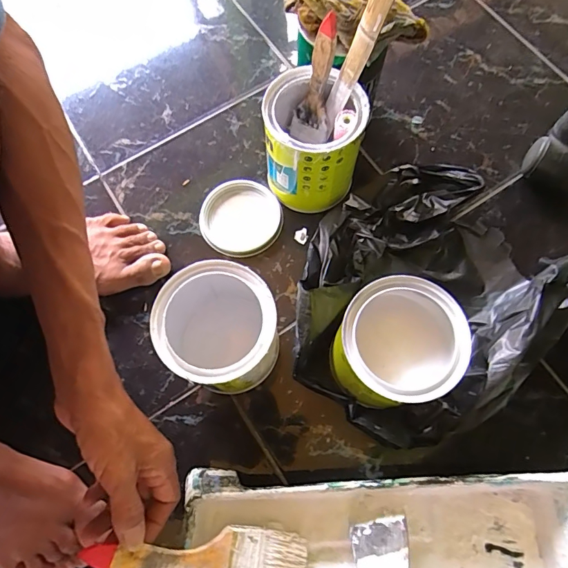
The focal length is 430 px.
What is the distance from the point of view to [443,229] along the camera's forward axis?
1.601 feet

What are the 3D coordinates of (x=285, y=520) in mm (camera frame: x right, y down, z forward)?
(1, 211, 381)

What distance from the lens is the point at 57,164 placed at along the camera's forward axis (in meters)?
0.298

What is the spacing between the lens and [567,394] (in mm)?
456

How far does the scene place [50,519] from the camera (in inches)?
15.55

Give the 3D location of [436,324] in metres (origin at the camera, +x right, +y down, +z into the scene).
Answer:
(0.144, 0.038, 0.404)

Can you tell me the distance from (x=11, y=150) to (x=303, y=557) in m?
0.390

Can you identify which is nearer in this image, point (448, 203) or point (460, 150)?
point (448, 203)

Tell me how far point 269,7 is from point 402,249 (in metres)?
0.432

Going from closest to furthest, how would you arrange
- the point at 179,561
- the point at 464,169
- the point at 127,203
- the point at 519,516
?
the point at 179,561, the point at 519,516, the point at 464,169, the point at 127,203

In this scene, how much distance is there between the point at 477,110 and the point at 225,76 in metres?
0.346

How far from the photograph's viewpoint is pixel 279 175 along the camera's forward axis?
47.8 cm

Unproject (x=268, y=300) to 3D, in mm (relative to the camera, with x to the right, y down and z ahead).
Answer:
(-13, 14, 368)

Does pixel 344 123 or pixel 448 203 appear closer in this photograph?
pixel 344 123

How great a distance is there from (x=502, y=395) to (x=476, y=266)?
0.148 meters

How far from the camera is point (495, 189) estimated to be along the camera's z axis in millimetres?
530

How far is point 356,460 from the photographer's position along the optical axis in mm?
437

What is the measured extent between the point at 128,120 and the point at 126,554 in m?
0.505

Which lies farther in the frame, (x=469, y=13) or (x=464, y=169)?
(x=469, y=13)

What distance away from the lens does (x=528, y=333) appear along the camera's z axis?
40.3 cm

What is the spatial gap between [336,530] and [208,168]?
433 millimetres

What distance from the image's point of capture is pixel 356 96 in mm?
438

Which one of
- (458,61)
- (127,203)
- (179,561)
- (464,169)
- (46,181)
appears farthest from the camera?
(458,61)
